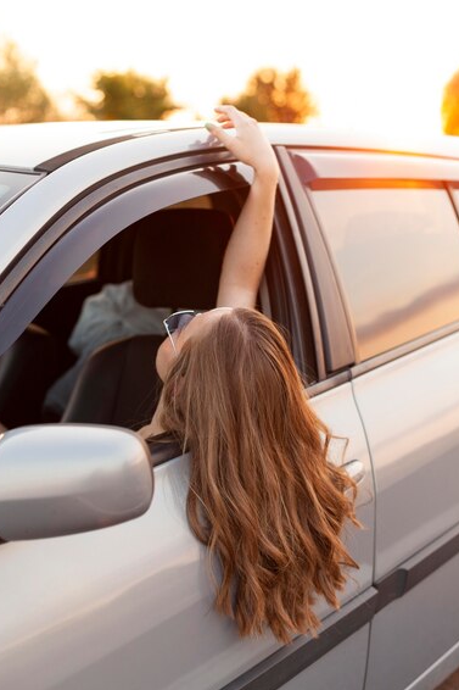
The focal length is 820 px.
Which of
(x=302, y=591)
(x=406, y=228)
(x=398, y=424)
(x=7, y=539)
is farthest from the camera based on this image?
(x=406, y=228)

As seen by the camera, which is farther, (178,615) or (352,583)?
(352,583)

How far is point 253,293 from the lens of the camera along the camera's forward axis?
1.80 meters

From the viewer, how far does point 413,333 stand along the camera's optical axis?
6.59 feet

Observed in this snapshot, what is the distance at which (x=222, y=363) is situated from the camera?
4.59 ft

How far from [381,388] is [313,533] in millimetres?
464

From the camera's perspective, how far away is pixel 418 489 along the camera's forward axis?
179cm

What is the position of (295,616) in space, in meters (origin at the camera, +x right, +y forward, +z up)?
(0.12, 1.46, -0.48)

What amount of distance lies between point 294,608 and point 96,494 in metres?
0.59

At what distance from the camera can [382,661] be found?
1.79 meters

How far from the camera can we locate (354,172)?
6.47 ft

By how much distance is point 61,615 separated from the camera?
117 centimetres

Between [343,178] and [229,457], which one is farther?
[343,178]

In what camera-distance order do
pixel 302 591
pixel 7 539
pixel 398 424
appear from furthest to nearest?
pixel 398 424 → pixel 302 591 → pixel 7 539

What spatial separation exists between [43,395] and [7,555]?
6.60 feet

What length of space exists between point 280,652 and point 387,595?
364 millimetres

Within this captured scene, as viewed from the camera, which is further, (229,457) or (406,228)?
(406,228)

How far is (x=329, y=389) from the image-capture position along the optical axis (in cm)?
172

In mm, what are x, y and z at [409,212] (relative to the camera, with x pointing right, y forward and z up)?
(466, 2115, 342)

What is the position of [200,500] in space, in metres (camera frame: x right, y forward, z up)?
(-0.05, 1.37, -0.26)

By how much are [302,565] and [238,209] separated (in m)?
0.81

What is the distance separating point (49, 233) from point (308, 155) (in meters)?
0.76

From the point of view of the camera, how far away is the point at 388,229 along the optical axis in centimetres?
204
